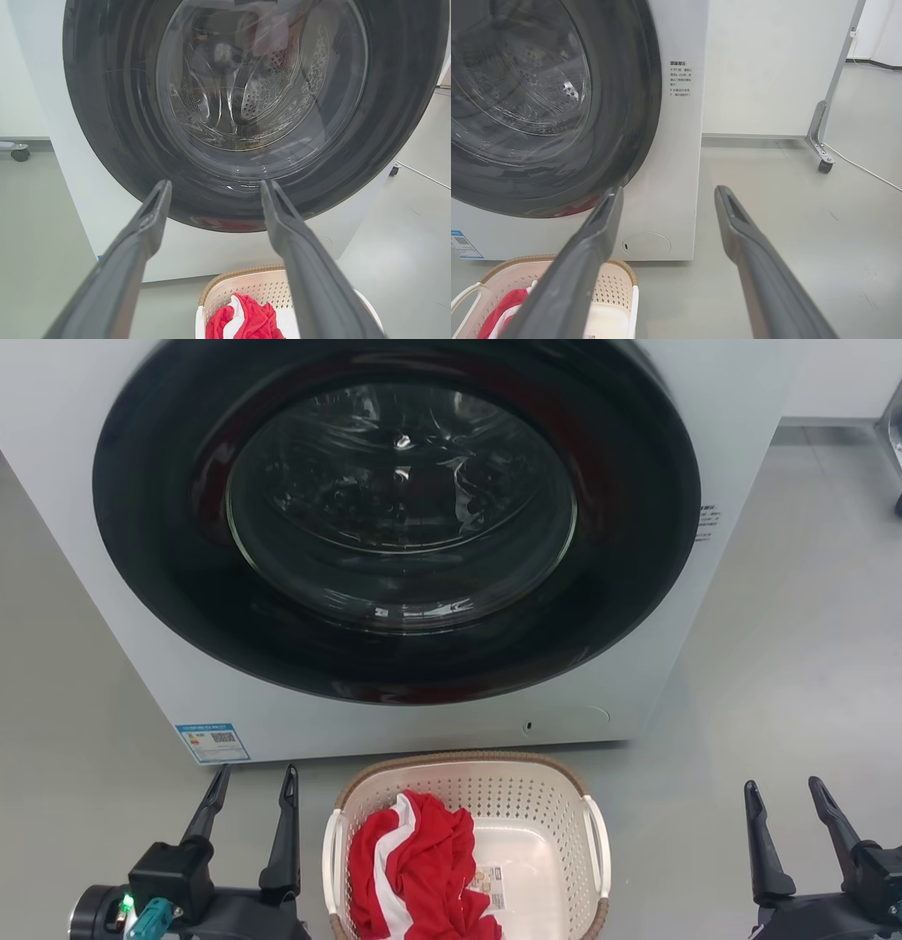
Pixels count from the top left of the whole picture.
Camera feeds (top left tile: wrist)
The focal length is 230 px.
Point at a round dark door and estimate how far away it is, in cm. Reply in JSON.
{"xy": [101, 118], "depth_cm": 28.4}
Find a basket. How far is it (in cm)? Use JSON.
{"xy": [251, 287], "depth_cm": 47.5}
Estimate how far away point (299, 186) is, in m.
0.40
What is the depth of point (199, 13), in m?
0.26
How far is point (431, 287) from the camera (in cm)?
65.1
